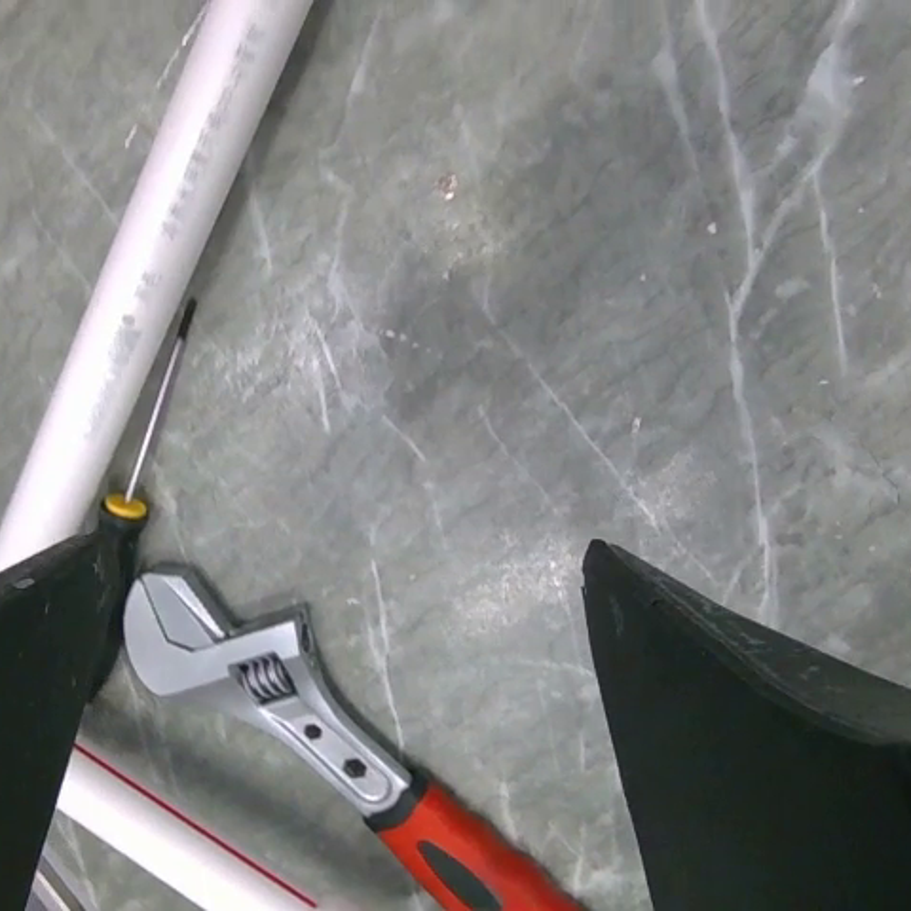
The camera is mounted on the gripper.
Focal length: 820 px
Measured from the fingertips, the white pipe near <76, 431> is 0.15 meters away.
